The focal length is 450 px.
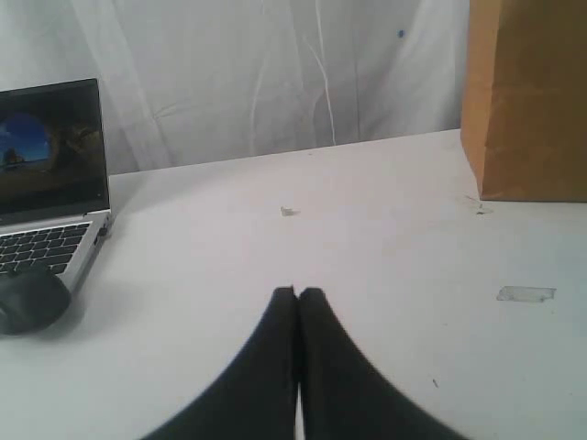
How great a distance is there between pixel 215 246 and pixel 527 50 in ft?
1.303

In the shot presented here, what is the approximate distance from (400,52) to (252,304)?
520 millimetres

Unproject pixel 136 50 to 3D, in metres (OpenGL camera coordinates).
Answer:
(-0.261, 0.250, -0.764)

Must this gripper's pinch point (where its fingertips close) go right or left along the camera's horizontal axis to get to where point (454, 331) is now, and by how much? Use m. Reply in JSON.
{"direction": "right", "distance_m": 0.139}

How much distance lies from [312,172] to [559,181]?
321mm

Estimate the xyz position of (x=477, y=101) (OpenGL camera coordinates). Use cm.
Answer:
(22.6, 12.0, -55.5)

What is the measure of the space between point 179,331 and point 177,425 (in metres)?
0.396

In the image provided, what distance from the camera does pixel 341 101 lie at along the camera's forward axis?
2.650ft

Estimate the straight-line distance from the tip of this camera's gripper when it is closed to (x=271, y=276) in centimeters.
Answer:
37.3

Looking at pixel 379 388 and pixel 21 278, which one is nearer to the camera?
pixel 379 388

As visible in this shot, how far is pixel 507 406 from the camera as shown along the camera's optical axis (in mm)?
328

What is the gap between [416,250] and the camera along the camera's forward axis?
19.52 inches

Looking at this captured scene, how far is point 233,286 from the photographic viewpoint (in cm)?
48.1

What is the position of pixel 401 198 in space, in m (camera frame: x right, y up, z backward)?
(0.143, 0.002, -0.593)

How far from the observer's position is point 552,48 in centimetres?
43.8

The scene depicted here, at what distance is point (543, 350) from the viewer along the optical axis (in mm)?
365

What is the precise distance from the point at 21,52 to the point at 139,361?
2.017 feet

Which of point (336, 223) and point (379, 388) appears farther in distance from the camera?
point (336, 223)

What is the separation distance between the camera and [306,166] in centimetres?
70.9

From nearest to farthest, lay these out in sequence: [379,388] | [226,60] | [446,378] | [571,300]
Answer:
[379,388] < [446,378] < [571,300] < [226,60]

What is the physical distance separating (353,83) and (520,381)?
0.566 meters

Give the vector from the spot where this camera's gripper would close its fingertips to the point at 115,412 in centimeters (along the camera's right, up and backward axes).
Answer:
(-14.4, -13.9, -24.7)

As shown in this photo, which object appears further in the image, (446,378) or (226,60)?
(226,60)

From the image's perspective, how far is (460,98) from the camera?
2.621ft

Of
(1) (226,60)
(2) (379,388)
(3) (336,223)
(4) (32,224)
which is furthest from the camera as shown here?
(1) (226,60)

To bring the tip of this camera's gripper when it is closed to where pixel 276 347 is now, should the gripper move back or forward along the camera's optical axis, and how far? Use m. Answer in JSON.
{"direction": "back", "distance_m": 0.034}

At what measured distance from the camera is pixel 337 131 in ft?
2.741
